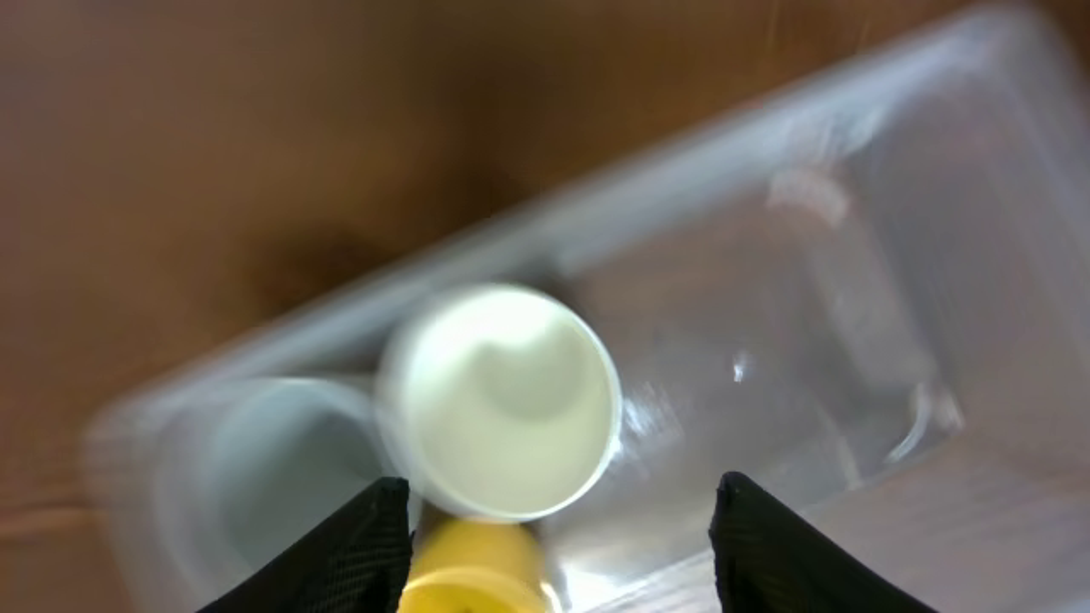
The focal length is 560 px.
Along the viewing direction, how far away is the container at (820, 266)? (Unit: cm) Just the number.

27.8

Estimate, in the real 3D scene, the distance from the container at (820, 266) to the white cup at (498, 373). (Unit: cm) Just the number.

17.9

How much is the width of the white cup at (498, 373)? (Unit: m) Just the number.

0.083

